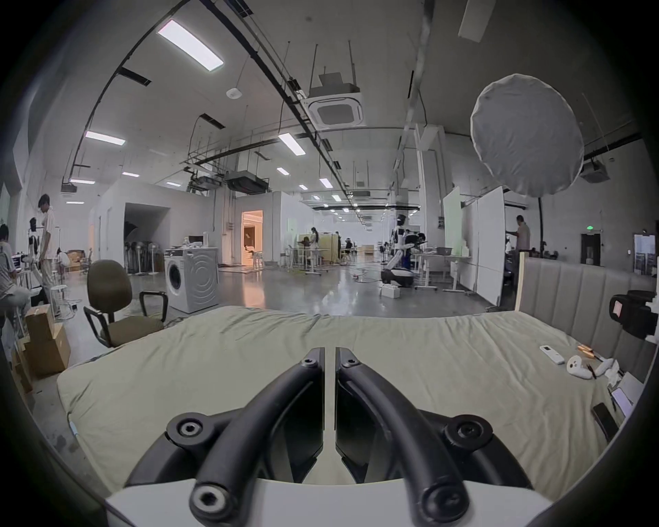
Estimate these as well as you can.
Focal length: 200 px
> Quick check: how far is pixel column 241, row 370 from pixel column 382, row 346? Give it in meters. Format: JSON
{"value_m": 0.515}
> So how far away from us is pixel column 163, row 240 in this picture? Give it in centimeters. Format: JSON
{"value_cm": 511.1}
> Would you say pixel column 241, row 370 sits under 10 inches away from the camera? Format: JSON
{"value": false}
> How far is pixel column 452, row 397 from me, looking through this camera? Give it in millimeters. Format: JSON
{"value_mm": 370}
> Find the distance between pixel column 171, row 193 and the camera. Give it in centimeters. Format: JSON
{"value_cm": 507.2}
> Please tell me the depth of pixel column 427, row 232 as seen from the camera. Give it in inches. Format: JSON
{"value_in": 209.1}
